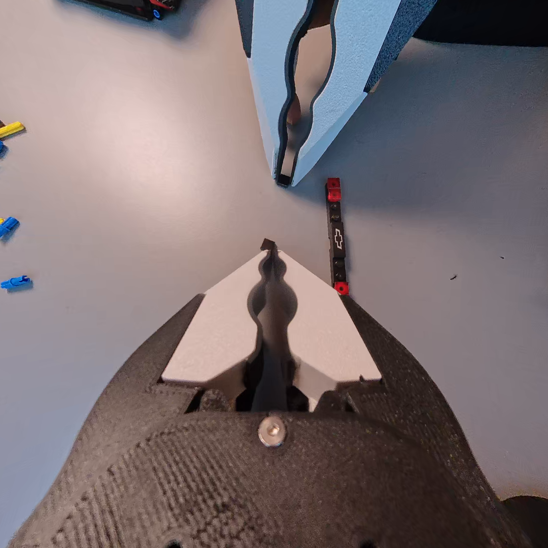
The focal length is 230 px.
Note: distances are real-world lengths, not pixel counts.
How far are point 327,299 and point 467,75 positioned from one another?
0.24 metres

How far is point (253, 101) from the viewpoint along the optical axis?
0.590 ft

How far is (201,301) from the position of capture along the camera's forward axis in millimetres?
92

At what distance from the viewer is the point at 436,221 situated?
162 millimetres

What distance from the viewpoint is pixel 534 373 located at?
142mm

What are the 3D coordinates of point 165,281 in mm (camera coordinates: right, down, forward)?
(-72, 5, 151)

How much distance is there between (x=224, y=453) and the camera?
1.84 inches

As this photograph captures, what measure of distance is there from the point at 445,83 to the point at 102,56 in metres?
0.28

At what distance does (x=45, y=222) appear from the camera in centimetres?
15.7

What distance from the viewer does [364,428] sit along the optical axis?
0.166 ft

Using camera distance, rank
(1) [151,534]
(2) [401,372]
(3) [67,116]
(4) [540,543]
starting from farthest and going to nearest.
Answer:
(3) [67,116] > (4) [540,543] > (2) [401,372] > (1) [151,534]

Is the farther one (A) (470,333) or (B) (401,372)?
(A) (470,333)

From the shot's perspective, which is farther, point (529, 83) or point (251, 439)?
point (529, 83)

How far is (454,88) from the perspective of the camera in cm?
18.4

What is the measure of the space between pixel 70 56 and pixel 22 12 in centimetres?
6.5

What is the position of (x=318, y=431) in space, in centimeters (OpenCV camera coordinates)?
(1.0, 3.4, 5.0)

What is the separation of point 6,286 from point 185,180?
13.0cm
